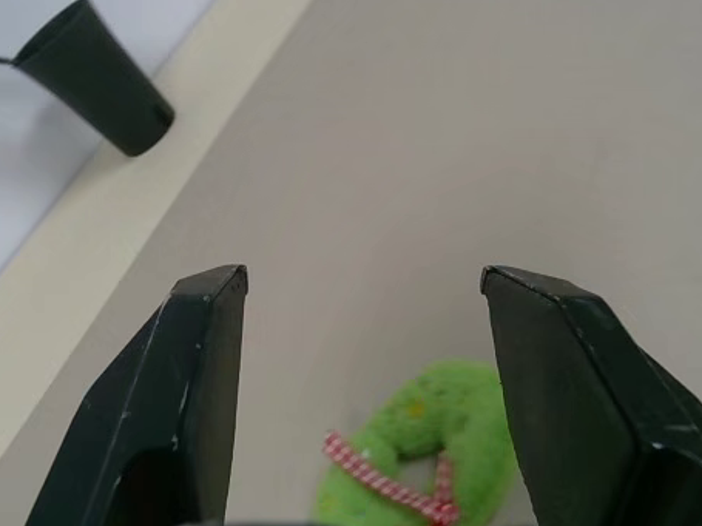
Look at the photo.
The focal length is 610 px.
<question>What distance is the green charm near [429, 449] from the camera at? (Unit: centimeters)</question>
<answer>21.6 centimeters</answer>
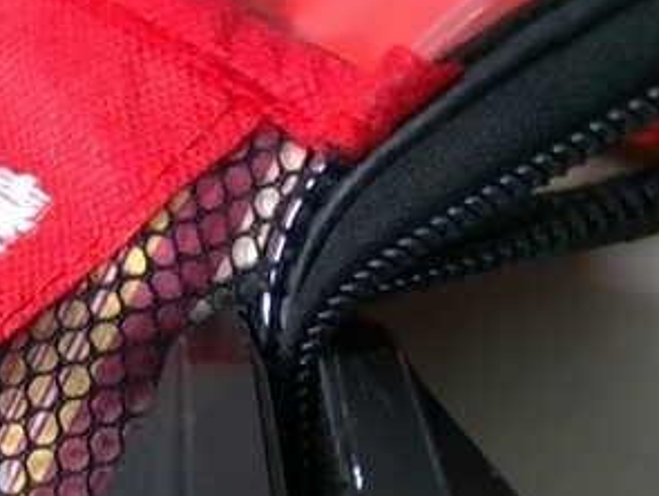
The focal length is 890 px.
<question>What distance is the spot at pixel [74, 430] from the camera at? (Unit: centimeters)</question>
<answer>9.7 centimeters</answer>
